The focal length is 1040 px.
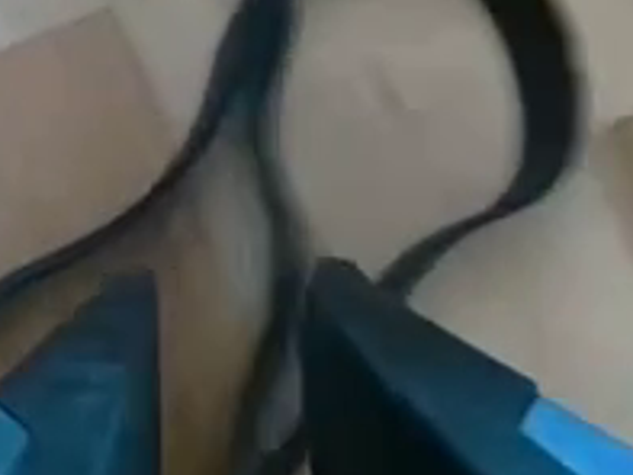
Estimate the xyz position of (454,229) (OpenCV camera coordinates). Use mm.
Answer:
(18, -1, 146)

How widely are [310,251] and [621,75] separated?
5.5 centimetres

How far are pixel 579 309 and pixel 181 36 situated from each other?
2.60 inches

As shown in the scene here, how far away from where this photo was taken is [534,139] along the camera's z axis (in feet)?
0.50

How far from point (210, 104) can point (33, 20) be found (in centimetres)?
2.6

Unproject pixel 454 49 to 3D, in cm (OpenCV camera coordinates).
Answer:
(1.9, -2.7, 15.1)

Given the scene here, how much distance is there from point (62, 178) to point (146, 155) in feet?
0.04

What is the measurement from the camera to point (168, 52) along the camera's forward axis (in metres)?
0.14

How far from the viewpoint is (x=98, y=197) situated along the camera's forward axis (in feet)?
0.43

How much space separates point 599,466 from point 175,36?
87mm

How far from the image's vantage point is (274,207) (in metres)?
0.14

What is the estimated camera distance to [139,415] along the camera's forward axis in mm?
76

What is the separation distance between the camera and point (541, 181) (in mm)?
151

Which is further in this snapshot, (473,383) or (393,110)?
(393,110)

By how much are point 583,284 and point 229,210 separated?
5.1 cm

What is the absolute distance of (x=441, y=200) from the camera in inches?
5.80

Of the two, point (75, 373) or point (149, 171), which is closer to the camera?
point (75, 373)

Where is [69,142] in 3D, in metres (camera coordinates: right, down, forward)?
(-0.032, -0.012, 0.132)

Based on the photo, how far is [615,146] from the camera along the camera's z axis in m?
0.16

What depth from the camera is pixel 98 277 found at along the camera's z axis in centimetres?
13.1
